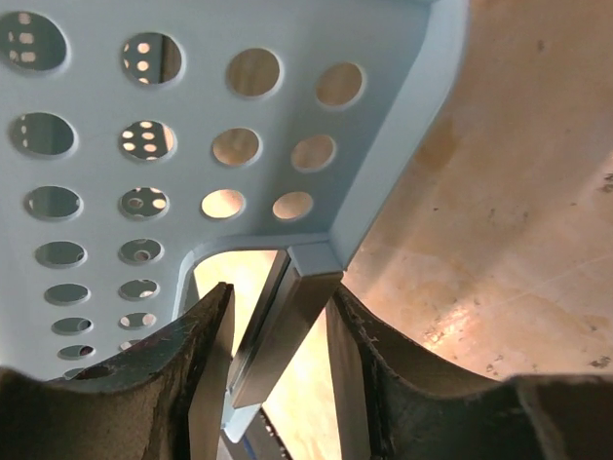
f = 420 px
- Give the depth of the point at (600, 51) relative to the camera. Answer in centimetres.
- Approximately 11.5 centimetres.
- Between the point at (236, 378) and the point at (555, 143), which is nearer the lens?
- That's the point at (555, 143).
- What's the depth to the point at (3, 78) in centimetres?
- Looks like 7.3 centimetres.
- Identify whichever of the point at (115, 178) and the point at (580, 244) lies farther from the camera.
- The more distant is the point at (580, 244).
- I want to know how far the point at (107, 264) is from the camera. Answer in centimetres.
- 11.4 centimetres or so.
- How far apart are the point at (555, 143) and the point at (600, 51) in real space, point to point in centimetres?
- It's about 2.7 centimetres.
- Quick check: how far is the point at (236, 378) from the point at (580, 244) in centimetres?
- I'd say 12.3 centimetres.
